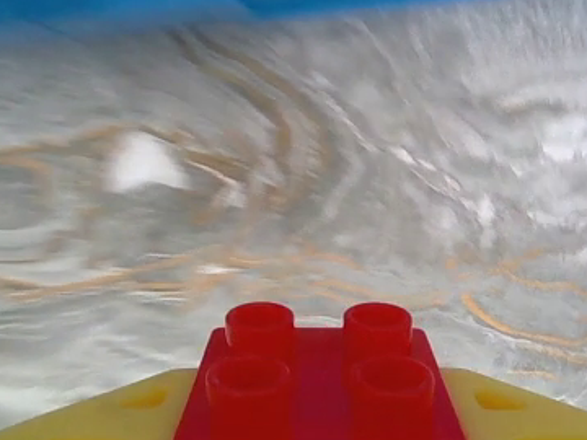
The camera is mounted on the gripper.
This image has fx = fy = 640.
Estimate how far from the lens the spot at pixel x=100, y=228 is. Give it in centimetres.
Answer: 18.9 cm.
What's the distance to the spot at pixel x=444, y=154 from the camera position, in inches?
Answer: 7.7 in.
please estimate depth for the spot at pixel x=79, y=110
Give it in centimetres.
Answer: 18.4 cm.
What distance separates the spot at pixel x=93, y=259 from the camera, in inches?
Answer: 7.5 in.
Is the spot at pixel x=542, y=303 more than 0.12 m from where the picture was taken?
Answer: Yes.
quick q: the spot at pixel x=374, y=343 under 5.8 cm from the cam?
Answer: No.
